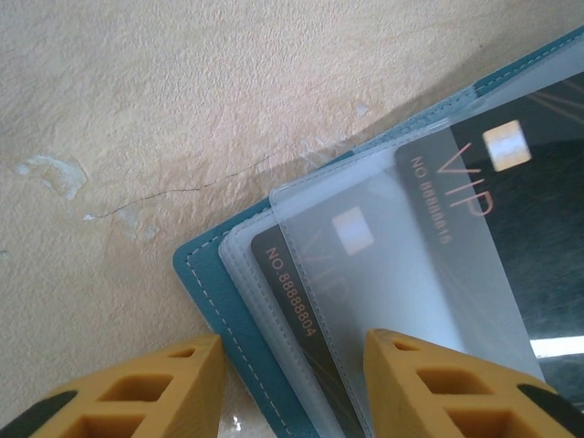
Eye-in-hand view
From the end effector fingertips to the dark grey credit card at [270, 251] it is 0.027 meters.
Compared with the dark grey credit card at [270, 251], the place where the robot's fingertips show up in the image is lower.
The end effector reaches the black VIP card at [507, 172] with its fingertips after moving 0.061 meters right, 0.040 meters up and 0.025 meters forward.
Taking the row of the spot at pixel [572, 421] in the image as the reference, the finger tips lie above it.
